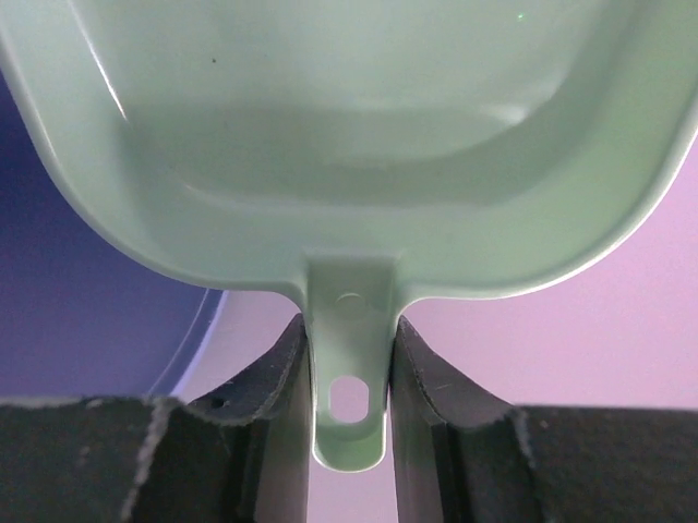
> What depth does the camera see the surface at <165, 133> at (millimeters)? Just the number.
127
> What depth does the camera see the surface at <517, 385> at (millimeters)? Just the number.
283
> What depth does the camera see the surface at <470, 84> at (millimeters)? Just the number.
123
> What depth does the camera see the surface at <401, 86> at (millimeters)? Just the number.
122
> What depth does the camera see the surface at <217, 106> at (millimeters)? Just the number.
123
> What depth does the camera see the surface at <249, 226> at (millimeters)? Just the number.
136
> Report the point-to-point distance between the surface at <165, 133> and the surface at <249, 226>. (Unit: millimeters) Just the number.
36
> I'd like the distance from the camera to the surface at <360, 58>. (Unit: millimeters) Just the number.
117
